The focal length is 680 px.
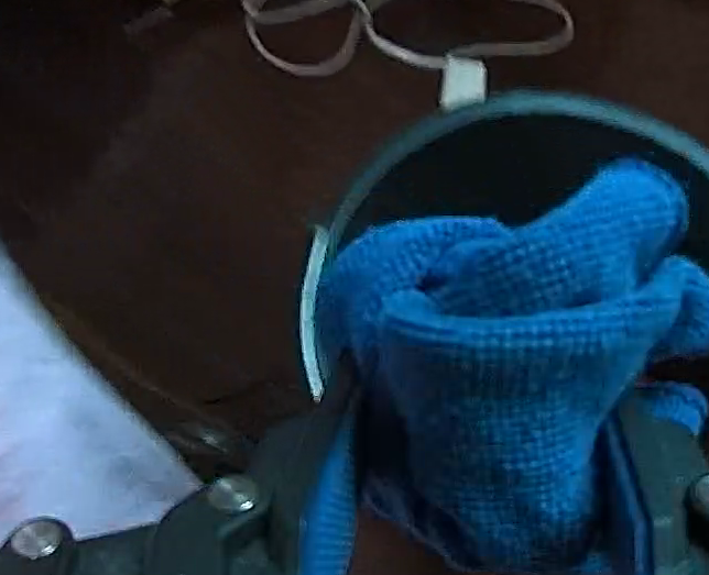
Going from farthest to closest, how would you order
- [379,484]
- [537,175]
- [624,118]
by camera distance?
[537,175] > [624,118] > [379,484]

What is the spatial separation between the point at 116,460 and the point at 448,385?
0.153 meters

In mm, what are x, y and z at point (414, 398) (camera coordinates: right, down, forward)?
(8, 15, 91)

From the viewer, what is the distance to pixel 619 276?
0.284ft

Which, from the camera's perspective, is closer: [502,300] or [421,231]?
[502,300]

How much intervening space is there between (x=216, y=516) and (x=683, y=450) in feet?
0.208

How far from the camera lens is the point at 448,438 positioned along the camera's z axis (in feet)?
0.296

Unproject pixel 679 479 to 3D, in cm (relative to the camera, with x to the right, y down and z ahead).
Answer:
(4.1, 2.7, 7.9)

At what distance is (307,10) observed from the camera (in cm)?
70.0

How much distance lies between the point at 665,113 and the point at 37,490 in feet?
2.134

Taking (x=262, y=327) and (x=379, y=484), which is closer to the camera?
(x=379, y=484)

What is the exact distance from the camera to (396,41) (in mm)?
672

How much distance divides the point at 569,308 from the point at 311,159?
1.835 ft

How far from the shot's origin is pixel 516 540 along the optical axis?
94 millimetres

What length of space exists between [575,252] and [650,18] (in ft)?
2.387

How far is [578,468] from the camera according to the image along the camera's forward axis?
0.090 metres

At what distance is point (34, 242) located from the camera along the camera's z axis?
2.012ft

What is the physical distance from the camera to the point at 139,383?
17.83 inches

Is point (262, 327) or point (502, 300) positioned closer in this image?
point (502, 300)

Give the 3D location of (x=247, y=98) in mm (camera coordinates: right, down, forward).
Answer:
(-114, -189, 664)

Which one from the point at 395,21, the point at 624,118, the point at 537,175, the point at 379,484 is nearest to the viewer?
the point at 379,484

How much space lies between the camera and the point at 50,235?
61.5 cm

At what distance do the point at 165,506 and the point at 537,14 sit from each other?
64.1 cm
